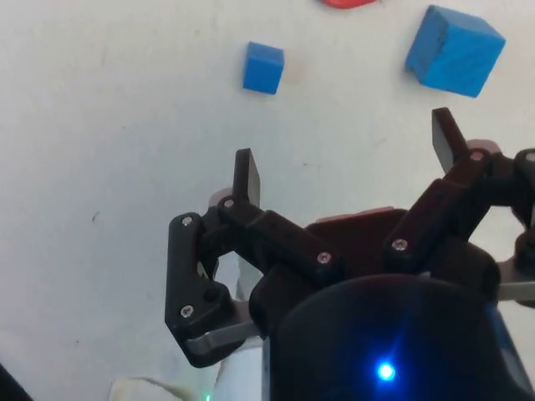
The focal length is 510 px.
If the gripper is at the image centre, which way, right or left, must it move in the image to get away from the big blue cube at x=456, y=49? left
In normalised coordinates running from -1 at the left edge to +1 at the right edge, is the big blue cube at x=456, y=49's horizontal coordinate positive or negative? positive
